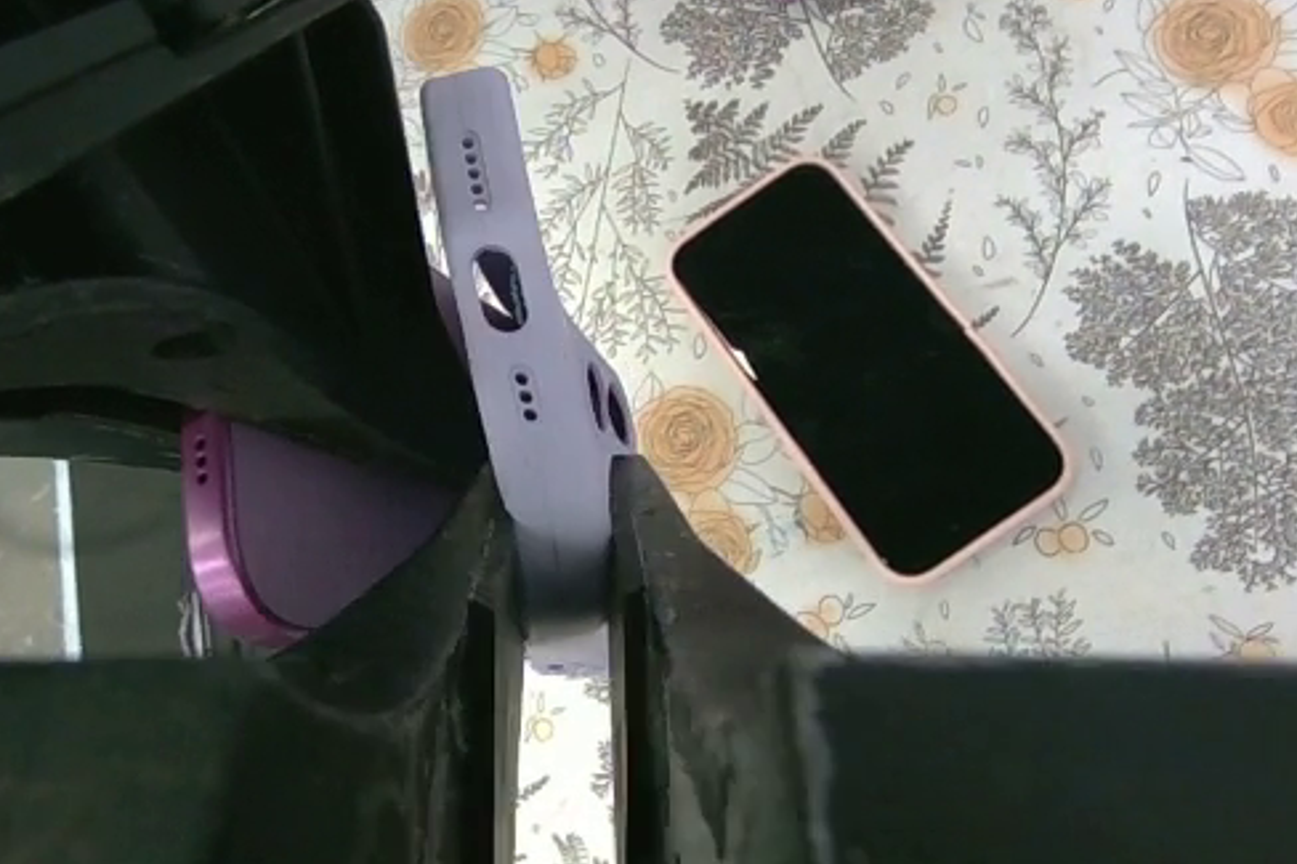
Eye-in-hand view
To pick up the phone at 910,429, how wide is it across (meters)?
0.072
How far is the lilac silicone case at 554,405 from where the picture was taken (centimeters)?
11.8
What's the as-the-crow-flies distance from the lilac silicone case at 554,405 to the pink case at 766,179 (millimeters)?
291
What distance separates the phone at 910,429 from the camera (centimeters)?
35.2
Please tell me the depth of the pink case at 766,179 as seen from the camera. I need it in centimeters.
39.0
